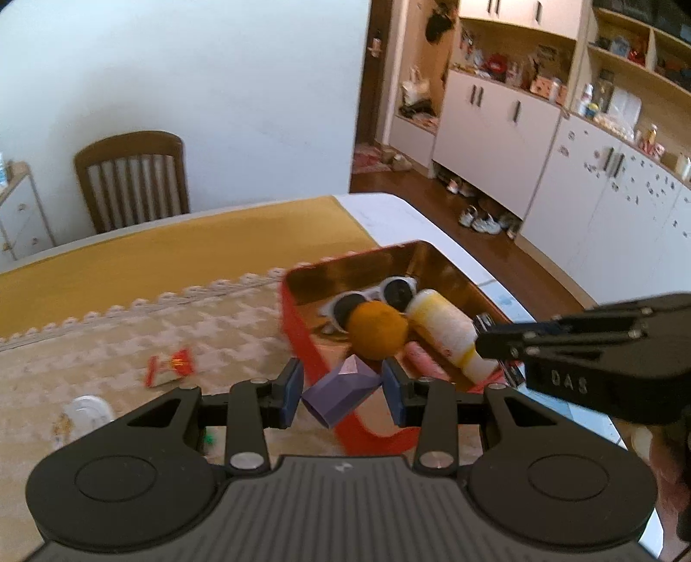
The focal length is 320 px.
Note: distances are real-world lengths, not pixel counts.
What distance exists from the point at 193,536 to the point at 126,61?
116.0cm

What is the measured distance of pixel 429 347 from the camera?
31.4cm

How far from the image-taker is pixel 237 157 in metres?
1.07

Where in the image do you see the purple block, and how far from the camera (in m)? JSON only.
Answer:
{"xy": [341, 391], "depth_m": 0.124}

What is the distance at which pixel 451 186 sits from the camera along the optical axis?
2358mm

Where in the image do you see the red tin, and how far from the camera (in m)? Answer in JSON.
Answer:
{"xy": [298, 329], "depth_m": 0.265}

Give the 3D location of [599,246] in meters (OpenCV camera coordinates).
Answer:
(1.426, -0.237, 1.357)

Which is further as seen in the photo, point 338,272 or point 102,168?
point 102,168

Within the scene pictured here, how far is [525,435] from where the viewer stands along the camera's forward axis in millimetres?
62

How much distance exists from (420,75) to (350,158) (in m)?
1.96

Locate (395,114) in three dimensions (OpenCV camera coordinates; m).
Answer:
(0.499, -1.635, 2.689)

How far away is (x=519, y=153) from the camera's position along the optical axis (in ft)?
5.50

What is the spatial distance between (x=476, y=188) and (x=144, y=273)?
94.38 inches

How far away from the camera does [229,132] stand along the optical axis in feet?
3.25

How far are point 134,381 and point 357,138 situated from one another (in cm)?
308.0

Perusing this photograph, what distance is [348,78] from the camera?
103.2cm

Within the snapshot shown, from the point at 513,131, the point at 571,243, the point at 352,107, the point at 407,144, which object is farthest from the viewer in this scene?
the point at 407,144

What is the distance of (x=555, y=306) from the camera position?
1.52 m

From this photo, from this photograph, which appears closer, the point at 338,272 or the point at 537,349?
the point at 537,349
